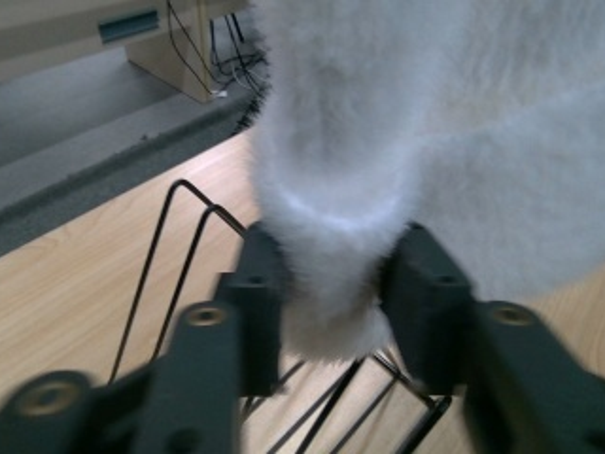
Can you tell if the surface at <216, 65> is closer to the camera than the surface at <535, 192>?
no

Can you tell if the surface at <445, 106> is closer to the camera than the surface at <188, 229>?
yes

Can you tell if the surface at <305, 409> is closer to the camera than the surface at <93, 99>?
yes

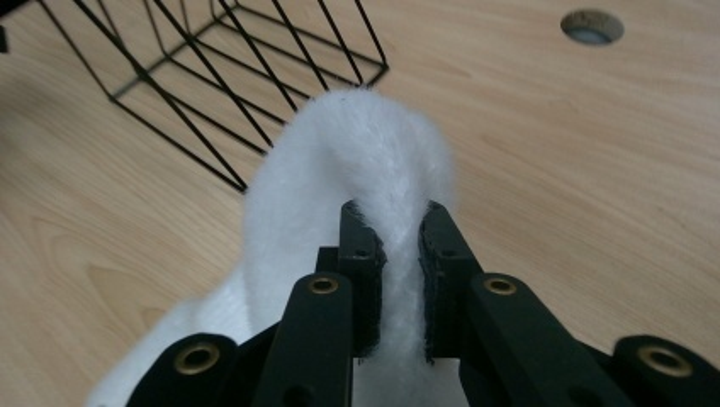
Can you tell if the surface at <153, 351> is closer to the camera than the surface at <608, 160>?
yes

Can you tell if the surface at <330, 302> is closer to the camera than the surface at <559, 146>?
yes

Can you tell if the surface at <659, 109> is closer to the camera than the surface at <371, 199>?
no

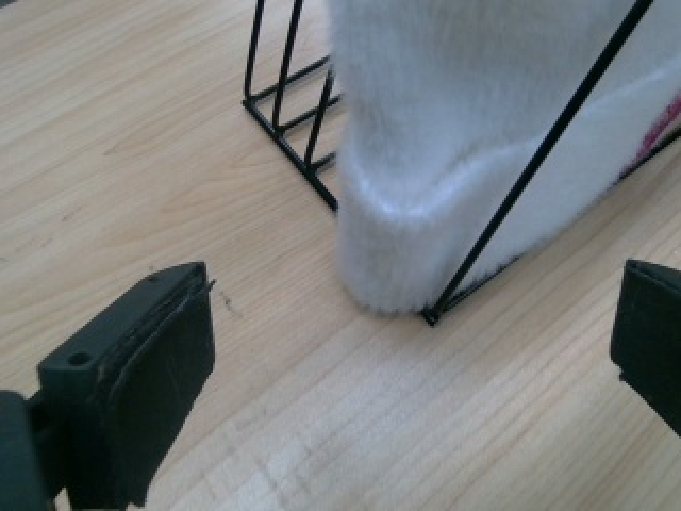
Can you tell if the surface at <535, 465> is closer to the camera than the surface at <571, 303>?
yes

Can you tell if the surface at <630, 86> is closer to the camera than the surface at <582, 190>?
yes

